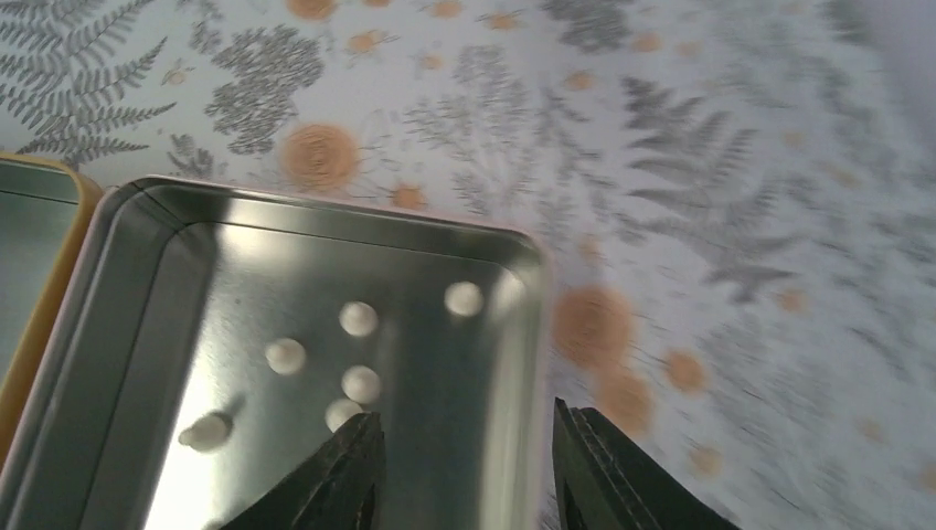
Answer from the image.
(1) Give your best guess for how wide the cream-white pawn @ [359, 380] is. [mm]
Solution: 18 mm
